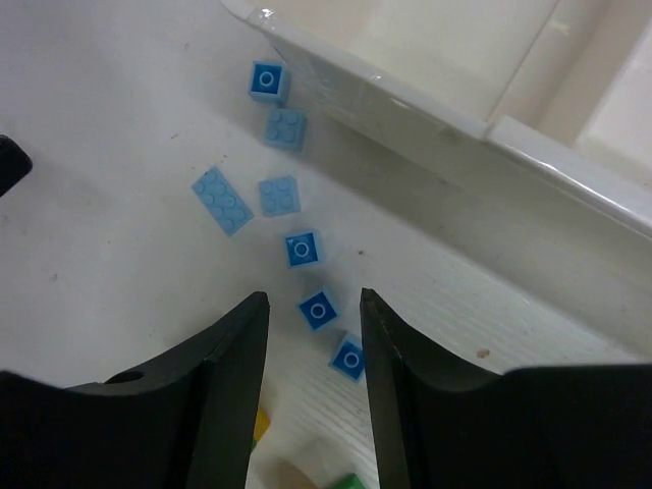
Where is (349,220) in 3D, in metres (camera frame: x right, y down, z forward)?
(0.010, -0.013, 0.188)

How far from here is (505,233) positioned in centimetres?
17.7

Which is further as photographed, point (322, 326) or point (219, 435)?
point (322, 326)

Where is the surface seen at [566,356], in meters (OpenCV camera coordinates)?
(0.104, 0.047, 0.173)

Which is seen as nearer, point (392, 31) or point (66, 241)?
point (392, 31)

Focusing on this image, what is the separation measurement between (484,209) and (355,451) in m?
0.13

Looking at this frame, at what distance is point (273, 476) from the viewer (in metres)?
0.19

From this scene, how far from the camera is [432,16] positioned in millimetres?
179

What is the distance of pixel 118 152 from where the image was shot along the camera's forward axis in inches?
8.14

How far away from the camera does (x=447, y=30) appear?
0.583ft

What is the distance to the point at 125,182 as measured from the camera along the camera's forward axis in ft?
0.68

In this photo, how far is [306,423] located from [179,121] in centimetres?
16.1

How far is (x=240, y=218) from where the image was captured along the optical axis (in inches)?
7.59

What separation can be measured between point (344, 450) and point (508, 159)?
0.15 metres

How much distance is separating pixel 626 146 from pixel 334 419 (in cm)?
17.4

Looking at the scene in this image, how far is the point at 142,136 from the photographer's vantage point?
0.20 metres

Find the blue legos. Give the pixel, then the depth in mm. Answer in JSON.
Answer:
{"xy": [279, 195], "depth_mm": 189}

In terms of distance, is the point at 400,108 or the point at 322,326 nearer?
the point at 400,108
